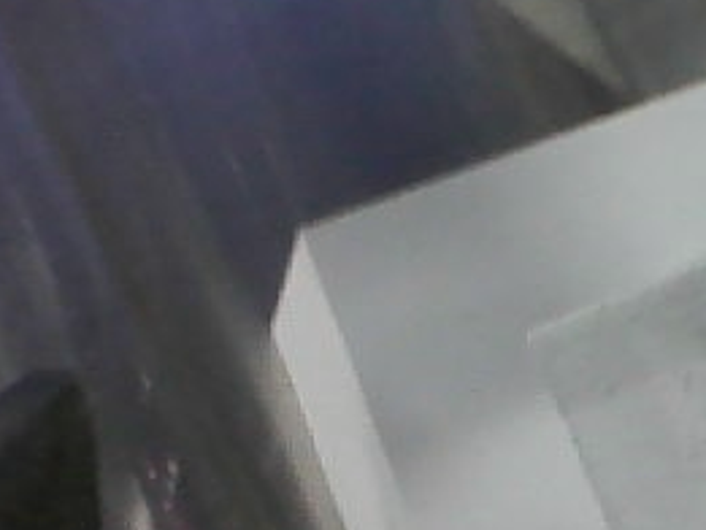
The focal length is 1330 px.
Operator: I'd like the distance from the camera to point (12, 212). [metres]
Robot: About 0.224 metres from the camera.
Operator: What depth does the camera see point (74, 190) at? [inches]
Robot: Maybe 8.9 inches.
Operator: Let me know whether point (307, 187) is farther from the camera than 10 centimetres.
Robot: yes
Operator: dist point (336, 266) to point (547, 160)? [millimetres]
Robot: Around 30 millimetres.
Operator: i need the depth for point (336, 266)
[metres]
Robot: Estimated at 0.158 metres.
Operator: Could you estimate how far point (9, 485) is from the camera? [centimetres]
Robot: The depth is 10.3 centimetres.
